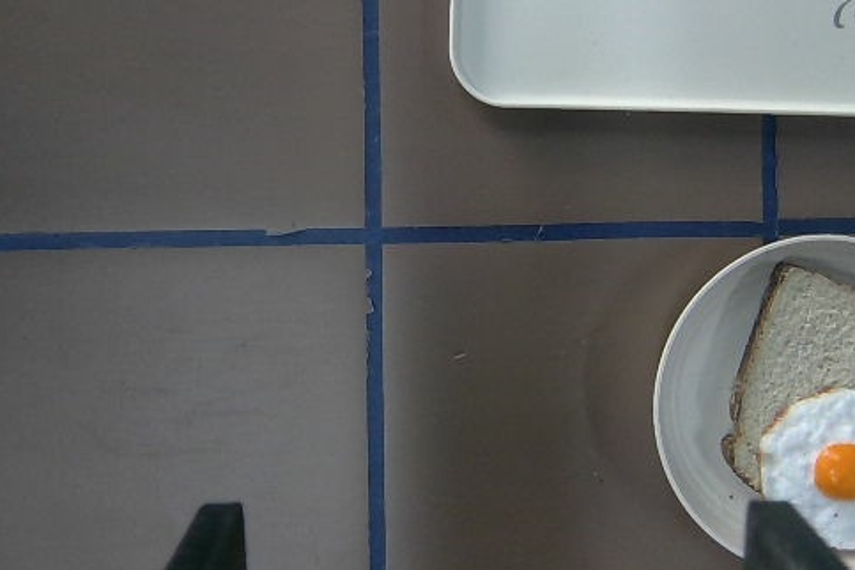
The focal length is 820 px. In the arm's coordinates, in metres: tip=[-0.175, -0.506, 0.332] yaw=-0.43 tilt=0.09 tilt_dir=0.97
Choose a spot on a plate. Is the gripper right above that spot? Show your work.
Plate: at (708, 337)
Going straight down, the gripper lands at: (437, 317)
Gap right in the image ≈ 0.163 m
Gap up in the image ≈ -0.013 m
Image right, in the arm's axes = (cos(yaw), sin(yaw)) = (cos(-0.43), sin(-0.43)) = (0.909, -0.417)
Image up, in the arm's axes = (-sin(yaw), cos(yaw)) = (0.417, 0.909)
Move = gap right * image right + gap up * image up = 0.163 * (0.909, -0.417) + (-0.013) * (0.417, 0.909) = (0.143, -0.080) m
New position = tip + move = (-0.175, -0.506) + (0.143, -0.080) = (-0.032, -0.586) m
Length of the move = sqrt(0.143^2 + (-0.080)^2) = 0.164 m
Lined up (within 0.02 m)? 0.164 >= 0.02, so no
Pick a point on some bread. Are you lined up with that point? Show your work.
Bread: at (827, 333)
Going straight down, the gripper lands at: (437, 317)
Gap right in the image ≈ 0.227 m
Gap up in the image ≈ -0.009 m
Image right, in the arm's axes = (cos(yaw), sin(yaw)) = (cos(-0.43), sin(-0.43)) = (0.909, -0.417)
Image up, in the arm's axes = (-sin(yaw), cos(yaw)) = (0.417, 0.909)
Move = gap right * image right + gap up * image up = 0.227 * (0.909, -0.417) + (-0.009) * (0.417, 0.909) = (0.203, -0.103) m
New position = tip + move = (-0.175, -0.506) + (0.203, -0.103) = (0.028, -0.609) m
Length of the move = sqrt(0.203^2 + (-0.103)^2) = 0.228 m
Lined up (within 0.02 m)? 0.228 >= 0.02, so no
